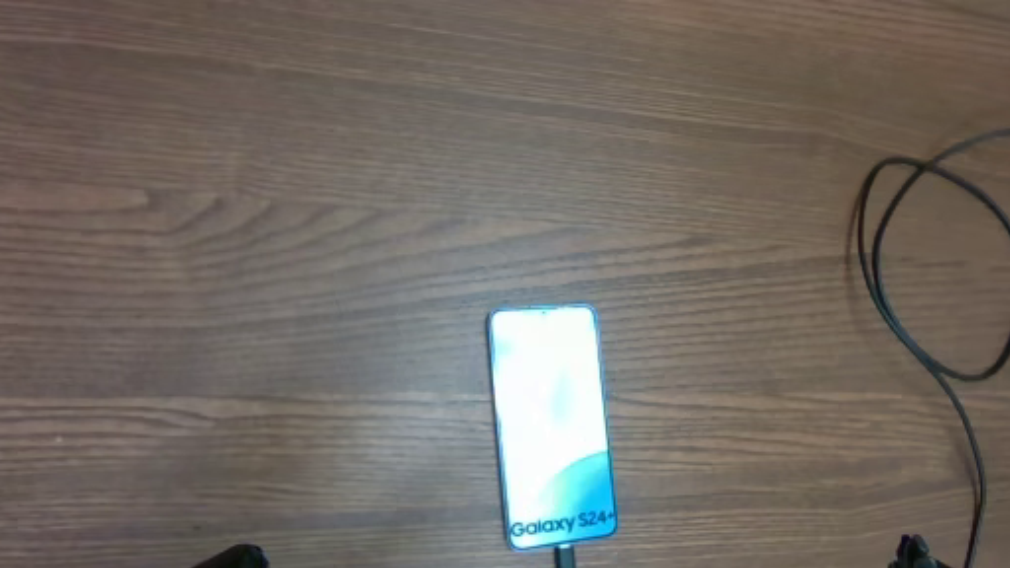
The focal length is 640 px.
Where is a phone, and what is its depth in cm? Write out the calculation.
Location: (543, 336)
Edge pixels: (540, 307), (563, 542)
Span in pixels = √((563 − 540)² + (542 − 307)²) = 236 px
Physical span ≈ 15.7 cm
Distance from the camera = focal length × physical span ÷ span in pixels = 640 × 15.7 ÷ 236 = 42.6 cm
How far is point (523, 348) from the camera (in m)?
0.429
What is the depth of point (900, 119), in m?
0.576
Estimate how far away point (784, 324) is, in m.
0.506
